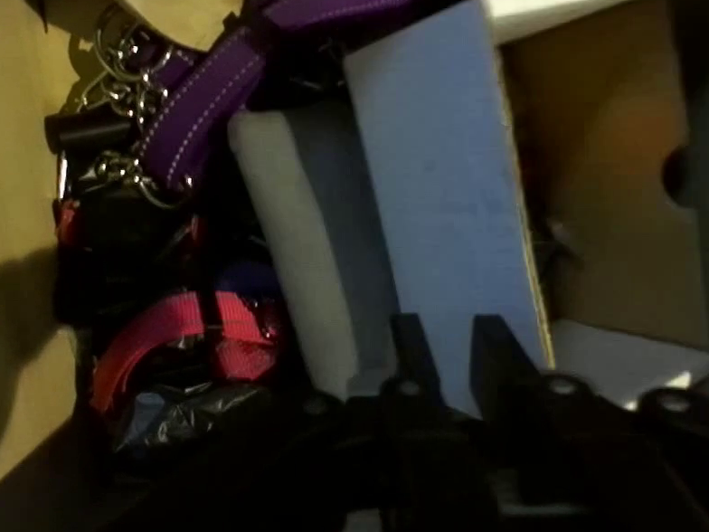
Guess how far the pink strap at (178,328) is from the lens. [meters] Answer: It's roughly 0.314 meters from the lens.
Give an estimate of the distance between the pink strap at (178,328) and the point at (674,155). [meters] Answer: Straight line: 0.224 meters.
Along the viewing direction, how far away is the point at (250,318), in meters? Answer: Somewhere near 0.323 meters.
please estimate depth for the point at (19,170)
[meters] Answer: About 0.288 meters.
Quick one: depth of the point at (163,440), in meters? Answer: Roughly 0.307 meters.
What's the length of the vector from the point at (163,440) to the point at (558,379), in meters? Answer: About 0.226 meters, straight-line.
What's the distance from my viewpoint to the point at (558,379), in meters? Answer: The camera is 0.132 meters from the point at (558,379).
